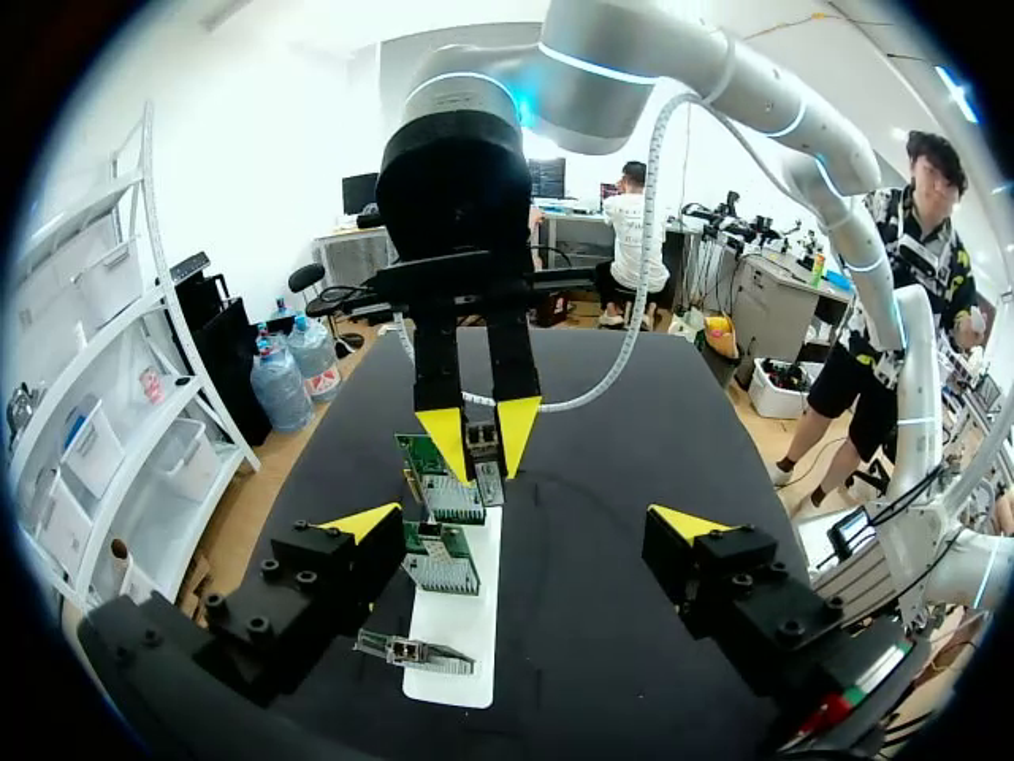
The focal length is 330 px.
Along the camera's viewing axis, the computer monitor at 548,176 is 235.2 cm out.
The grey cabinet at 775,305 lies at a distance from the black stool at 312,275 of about 285.4 cm.
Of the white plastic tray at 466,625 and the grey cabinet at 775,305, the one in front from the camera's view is the white plastic tray.
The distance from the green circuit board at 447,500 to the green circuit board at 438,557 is 8.8 cm.
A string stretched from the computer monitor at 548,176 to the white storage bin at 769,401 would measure 231.9 cm.
